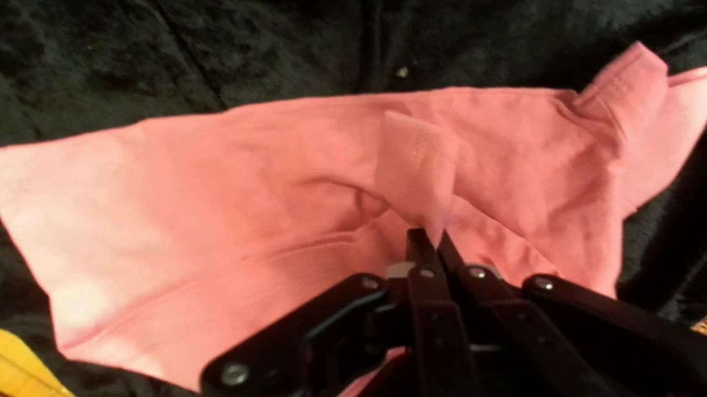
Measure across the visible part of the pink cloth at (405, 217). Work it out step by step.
Physical size ≈ 29.7 cm
Endpoints: (33, 276), (675, 176)
Size in the image = √((675 - 33)² + (276 - 176)²) = 650 px
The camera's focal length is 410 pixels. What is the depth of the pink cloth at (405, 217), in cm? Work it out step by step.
Depth = focal length · physical size / size in the image = 410 · 29.7 / 650 = 18.7 cm
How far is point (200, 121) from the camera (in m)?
0.180
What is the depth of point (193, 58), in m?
0.180
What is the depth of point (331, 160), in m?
0.183
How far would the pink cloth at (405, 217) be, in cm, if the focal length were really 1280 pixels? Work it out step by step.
Depth = focal length · physical size / size in the image = 1280 · 29.7 / 650 = 58.5 cm
